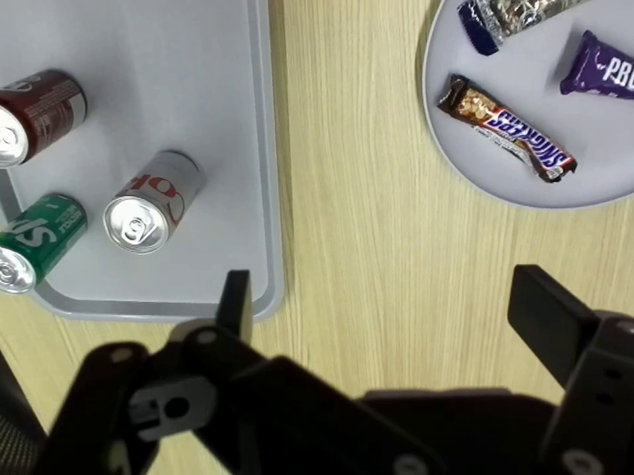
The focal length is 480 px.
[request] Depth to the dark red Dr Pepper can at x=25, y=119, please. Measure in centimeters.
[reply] 35.5 centimeters
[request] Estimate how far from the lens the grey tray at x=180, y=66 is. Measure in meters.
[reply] 0.425 meters
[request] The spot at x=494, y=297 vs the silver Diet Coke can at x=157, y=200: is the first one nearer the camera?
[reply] no
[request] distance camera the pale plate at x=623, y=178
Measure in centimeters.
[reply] 45.5 centimeters
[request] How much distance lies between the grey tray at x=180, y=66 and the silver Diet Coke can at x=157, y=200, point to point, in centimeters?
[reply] 13.1 centimeters
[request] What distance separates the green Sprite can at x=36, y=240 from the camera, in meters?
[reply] 0.427 meters
